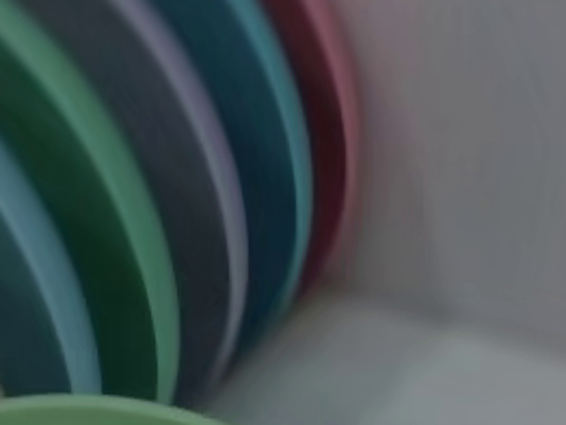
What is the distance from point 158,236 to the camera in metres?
0.369

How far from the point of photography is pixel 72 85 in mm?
354

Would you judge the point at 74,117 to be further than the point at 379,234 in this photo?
No

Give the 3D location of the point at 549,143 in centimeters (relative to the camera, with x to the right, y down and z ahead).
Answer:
(8.6, -2.2, 43.1)

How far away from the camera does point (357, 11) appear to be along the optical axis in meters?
0.440

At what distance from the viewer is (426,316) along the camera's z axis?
500 mm

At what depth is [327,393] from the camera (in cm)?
48.3

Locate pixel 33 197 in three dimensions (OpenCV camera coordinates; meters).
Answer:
(-0.066, -0.004, 0.342)

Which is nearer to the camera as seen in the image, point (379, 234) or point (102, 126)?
point (102, 126)

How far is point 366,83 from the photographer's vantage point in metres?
0.456

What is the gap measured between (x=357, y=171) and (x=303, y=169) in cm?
5.9

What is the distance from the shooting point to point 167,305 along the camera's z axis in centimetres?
36.9

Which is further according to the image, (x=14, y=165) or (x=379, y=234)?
(x=379, y=234)

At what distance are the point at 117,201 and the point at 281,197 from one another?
0.278 ft

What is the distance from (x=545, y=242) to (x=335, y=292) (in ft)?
0.323

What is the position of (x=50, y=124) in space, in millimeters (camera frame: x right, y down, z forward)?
(-63, -24, 351)

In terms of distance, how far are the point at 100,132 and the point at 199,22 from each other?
69 mm

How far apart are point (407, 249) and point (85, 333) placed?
0.173 metres

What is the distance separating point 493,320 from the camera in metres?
0.485

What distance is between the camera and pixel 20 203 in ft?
1.098

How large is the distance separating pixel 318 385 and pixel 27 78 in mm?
192
